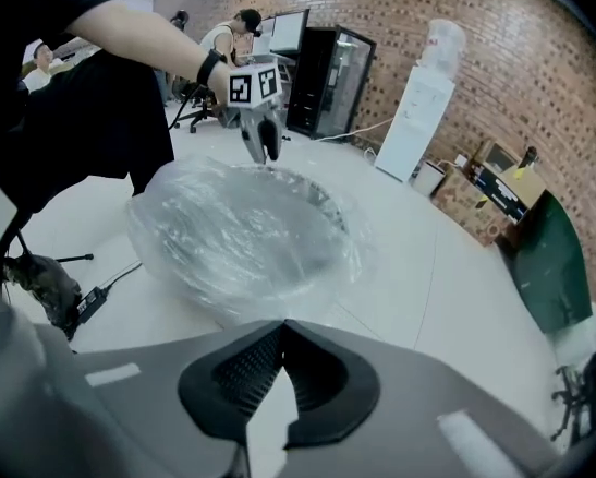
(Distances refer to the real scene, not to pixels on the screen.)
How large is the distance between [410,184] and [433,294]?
1.024 metres

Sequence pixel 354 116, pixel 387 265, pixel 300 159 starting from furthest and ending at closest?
pixel 354 116 → pixel 300 159 → pixel 387 265

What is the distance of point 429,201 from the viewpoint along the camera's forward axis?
3.620 ft

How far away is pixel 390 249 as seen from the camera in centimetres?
65.2

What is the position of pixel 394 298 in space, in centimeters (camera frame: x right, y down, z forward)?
(33.1, 19.9, 50.2)

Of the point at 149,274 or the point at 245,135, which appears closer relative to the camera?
the point at 245,135

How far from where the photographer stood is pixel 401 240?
70.7 centimetres

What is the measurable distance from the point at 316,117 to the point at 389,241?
4.362 ft

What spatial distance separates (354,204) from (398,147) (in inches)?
29.10

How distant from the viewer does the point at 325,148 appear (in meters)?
1.320

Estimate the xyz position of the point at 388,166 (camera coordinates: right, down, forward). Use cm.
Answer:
(73.3, -57.9, 118.5)

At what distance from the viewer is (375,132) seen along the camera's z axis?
142.2 cm

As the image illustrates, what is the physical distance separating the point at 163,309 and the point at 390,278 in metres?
0.721

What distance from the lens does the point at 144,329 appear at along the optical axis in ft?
0.934

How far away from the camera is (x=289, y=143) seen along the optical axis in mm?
1258

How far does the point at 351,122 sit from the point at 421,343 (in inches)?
71.10

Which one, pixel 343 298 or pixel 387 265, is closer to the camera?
pixel 343 298

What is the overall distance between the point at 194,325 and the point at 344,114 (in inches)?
75.19

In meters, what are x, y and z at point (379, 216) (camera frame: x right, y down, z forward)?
(0.414, -0.113, 0.791)

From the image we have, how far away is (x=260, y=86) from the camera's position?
219mm

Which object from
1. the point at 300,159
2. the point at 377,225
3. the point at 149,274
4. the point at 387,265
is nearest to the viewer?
the point at 149,274

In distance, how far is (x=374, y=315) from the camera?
0.451 metres

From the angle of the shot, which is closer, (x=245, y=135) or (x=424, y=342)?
(x=245, y=135)
